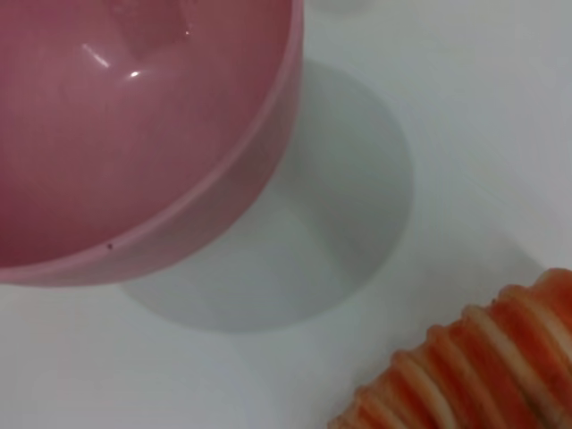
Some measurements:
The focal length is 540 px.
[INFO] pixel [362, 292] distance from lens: 0.232 meters
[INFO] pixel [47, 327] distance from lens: 0.236 meters
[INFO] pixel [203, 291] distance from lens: 0.238 meters
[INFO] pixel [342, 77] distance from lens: 0.283 meters
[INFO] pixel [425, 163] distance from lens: 0.257 meters
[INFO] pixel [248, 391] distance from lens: 0.218 meters
